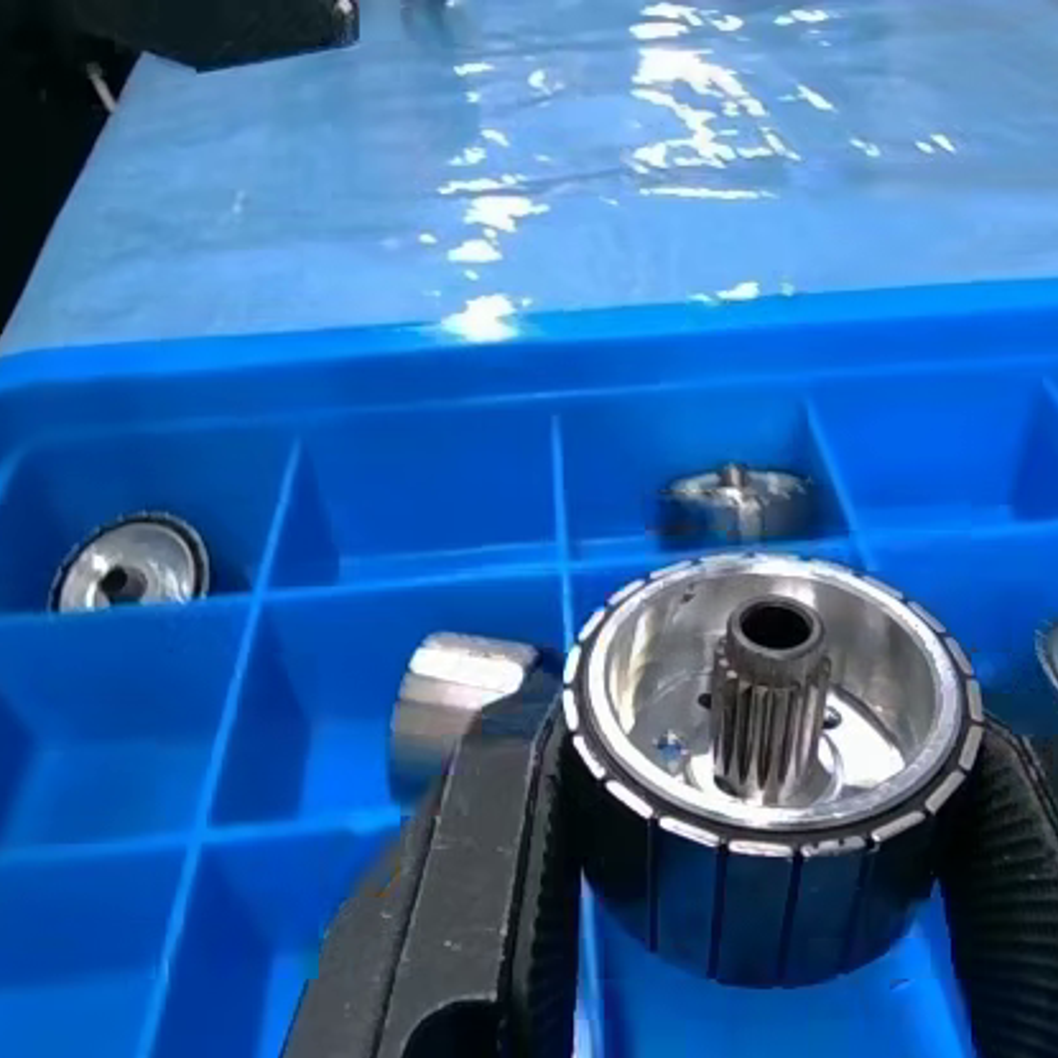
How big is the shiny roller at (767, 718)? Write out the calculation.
Actual size: about 3.8 cm
Edge pixels: (681, 966), (823, 562)
Apparent size = sqrt((823 - 681)^2 + (966 - 562)^2) = 428 px
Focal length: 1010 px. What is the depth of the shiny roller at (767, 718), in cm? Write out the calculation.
Depth = focal length * actual size / apparent size = 1010 * 3.8 / 428 = 9.0 cm
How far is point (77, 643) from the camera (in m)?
0.166
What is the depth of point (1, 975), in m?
0.147
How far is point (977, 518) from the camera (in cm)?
21.1
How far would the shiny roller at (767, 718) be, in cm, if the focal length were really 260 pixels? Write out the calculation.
Depth = focal length * actual size / apparent size = 260 * 3.8 / 428 = 2.3 cm
